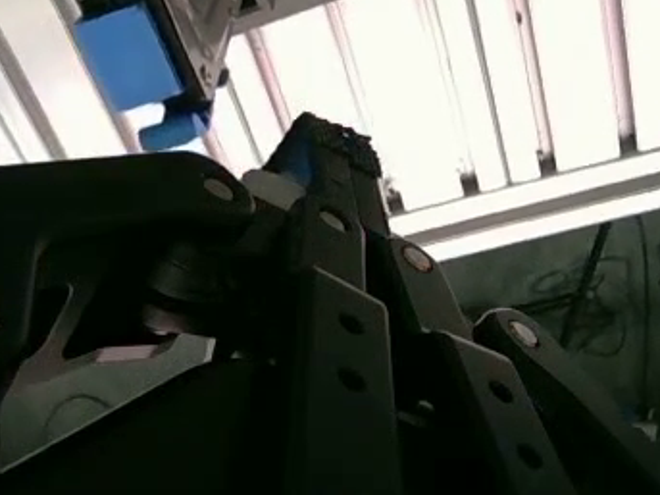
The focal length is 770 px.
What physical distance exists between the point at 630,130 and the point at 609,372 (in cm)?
130.9

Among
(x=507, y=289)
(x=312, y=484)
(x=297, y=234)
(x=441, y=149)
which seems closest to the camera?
(x=312, y=484)

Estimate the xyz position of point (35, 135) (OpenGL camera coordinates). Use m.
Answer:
(-0.153, 0.058, -0.384)

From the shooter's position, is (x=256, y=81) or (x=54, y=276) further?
(x=256, y=81)

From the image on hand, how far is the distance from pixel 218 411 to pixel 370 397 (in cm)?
1.6

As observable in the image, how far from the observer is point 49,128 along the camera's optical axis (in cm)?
38.3

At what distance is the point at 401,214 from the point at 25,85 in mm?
205

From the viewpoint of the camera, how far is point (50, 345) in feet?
0.308

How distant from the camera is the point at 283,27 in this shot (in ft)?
1.157

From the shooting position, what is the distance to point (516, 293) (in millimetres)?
1493

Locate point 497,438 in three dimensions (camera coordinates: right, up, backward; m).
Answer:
(0.018, -0.021, -0.087)

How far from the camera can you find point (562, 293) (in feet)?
4.894

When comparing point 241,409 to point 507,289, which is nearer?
point 241,409

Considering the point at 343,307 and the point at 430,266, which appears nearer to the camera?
the point at 343,307

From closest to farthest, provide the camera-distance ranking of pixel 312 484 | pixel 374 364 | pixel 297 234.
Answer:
pixel 312 484
pixel 374 364
pixel 297 234

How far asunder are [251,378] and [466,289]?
142.7 centimetres

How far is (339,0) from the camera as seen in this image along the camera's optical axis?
34.6 centimetres

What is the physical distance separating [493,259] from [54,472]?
1421 mm

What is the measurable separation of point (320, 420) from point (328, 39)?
0.303m

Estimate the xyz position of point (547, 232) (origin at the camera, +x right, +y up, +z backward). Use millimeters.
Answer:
(116, 9, -417)

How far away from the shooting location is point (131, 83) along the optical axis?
19.8 centimetres

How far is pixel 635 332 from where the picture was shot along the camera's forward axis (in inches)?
60.45

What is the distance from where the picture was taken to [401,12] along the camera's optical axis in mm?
350
